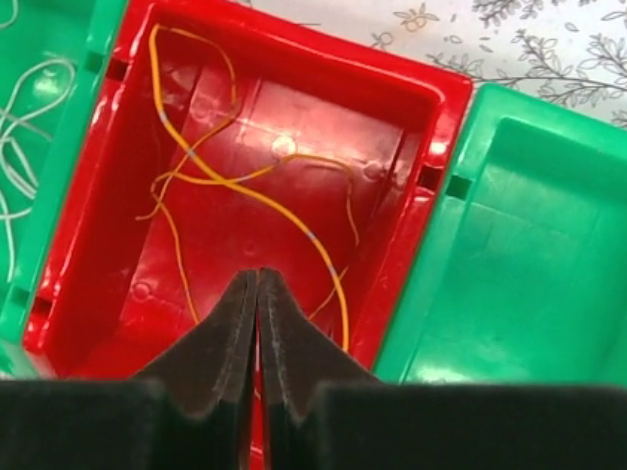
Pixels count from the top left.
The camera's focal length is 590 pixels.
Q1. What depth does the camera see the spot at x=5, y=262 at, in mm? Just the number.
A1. 283

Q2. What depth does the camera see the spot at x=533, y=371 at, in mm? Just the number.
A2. 278

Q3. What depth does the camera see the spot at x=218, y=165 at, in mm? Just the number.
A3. 274

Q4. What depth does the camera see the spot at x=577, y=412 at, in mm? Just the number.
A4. 35

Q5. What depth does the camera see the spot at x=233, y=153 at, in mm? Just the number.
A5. 273

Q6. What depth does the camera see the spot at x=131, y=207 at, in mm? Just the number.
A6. 245

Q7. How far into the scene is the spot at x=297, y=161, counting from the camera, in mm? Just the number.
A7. 272

